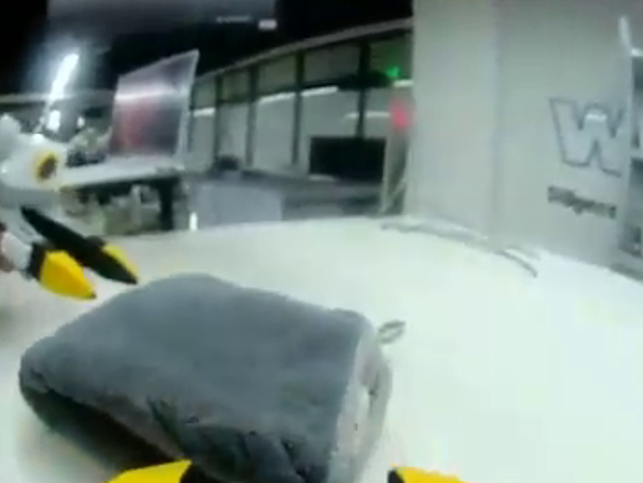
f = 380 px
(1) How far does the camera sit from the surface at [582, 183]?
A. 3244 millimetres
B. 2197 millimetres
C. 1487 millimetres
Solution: B. 2197 millimetres
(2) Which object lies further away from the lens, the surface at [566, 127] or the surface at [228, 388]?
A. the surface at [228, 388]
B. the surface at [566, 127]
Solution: B. the surface at [566, 127]
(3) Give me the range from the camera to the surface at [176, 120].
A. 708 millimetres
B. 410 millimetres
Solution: A. 708 millimetres
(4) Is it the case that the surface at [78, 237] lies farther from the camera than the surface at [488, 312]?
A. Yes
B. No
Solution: B. No
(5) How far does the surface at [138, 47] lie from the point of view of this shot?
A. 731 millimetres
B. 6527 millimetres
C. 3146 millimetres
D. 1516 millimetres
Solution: A. 731 millimetres
